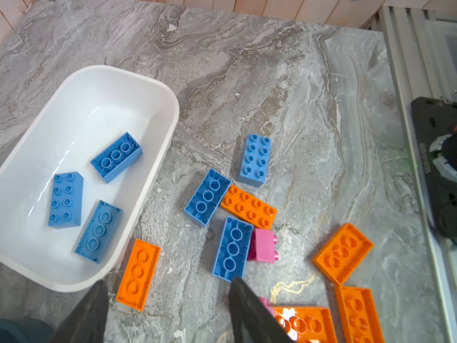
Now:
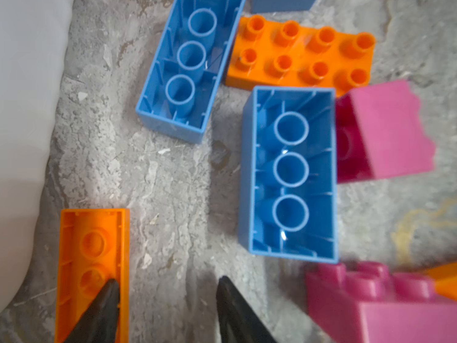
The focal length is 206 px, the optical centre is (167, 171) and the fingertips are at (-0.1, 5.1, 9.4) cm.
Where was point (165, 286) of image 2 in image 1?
[175, 284]
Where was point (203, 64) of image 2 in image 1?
[211, 200]
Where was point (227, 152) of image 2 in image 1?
[213, 234]
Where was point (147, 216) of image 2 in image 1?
[174, 251]
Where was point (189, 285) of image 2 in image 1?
[185, 286]
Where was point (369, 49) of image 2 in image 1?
[273, 214]
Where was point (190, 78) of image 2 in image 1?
[206, 203]
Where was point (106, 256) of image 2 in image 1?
[147, 263]
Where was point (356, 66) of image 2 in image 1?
[266, 218]
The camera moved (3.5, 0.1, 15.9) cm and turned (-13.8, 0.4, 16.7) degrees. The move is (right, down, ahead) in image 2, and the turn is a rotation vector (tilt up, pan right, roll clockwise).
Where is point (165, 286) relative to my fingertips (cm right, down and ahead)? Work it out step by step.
In image 1: (175, 284)
Lens distortion: small, but non-square pixels can throw off triangulation
Depth by eye ≈ 10.3 cm
Right of the camera ≈ -0.1 cm
Down from the camera ≈ 5.4 cm
From the fingertips = (right, down, depth) − fingertips = (-0.1, 5.4, 10.3) − (-0.1, 5.1, 9.4) = (0.0, 0.3, 0.9) cm
Would closing now pinch that exact spot? maybe
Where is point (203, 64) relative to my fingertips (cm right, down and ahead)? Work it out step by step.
In image 1: (211, 200)
Lens distortion: small, but non-square pixels can throw off triangulation
Depth by eye ≈ 9.3 cm
Right of the camera ≈ 1.6 cm
Down from the camera ≈ -4.6 cm
From the fingertips = (right, down, depth) − fingertips = (1.6, -4.6, 9.3) − (-0.1, 5.1, 9.4) = (1.7, -9.7, -0.1) cm
Would closing now pinch that exact spot? no
